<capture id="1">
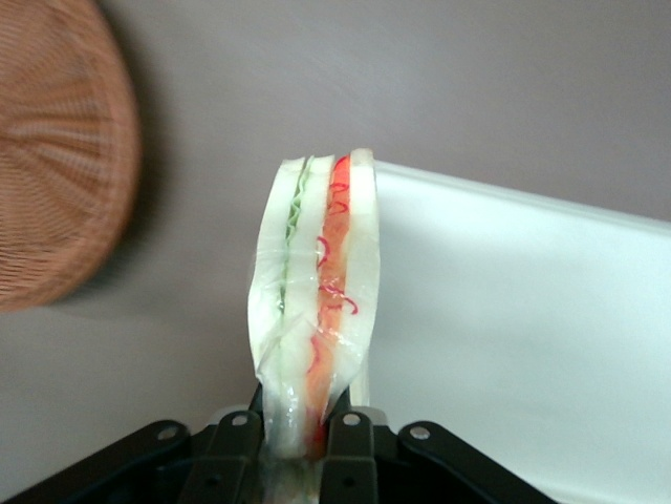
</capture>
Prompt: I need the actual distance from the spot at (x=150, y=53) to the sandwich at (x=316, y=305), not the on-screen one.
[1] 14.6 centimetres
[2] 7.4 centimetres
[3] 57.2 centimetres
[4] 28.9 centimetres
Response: [4]

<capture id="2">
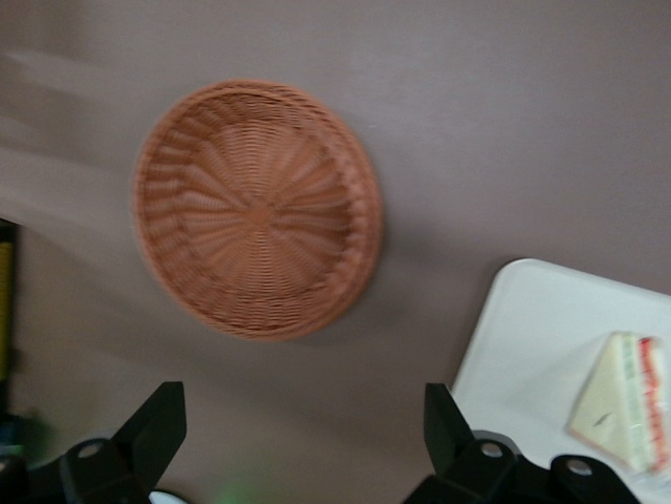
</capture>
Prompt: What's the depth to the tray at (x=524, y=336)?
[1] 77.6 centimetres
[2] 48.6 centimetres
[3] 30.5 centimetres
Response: [2]

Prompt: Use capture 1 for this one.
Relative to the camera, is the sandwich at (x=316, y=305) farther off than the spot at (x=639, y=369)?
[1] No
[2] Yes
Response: [1]

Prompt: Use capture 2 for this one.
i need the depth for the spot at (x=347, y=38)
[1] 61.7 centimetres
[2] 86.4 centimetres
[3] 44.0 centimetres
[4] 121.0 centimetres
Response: [3]

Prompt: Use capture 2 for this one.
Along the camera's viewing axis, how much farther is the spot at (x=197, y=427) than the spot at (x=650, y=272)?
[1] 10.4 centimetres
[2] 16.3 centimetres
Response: [2]

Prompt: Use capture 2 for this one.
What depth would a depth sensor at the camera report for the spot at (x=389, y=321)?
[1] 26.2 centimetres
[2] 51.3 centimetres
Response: [2]

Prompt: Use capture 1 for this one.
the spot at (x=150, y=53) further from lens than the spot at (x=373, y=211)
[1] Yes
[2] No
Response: [1]

